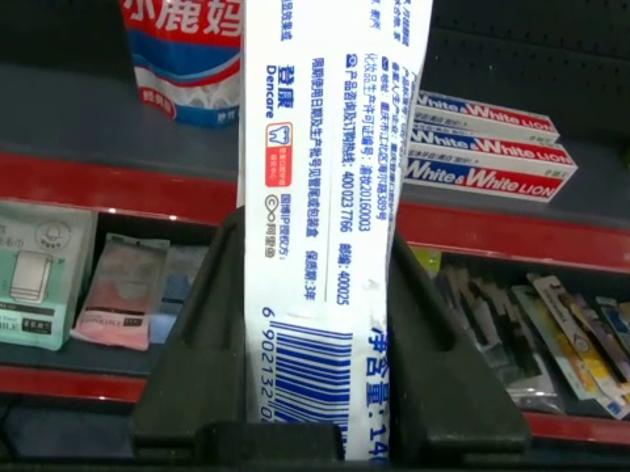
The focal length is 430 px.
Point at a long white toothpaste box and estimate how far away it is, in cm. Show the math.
Position in the image: (466, 161)
Edge pixels: (487, 193), (496, 138)
Apparent size = √((496 - 487)² + (193 - 138)²) = 56 px
True size ≈ 4.9 cm
Distance from the camera = focal length × true size / apparent size = 430 × 4.9 / 56 = 37.6 cm
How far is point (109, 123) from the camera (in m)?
0.40
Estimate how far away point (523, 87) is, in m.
0.60
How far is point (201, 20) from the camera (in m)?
0.35
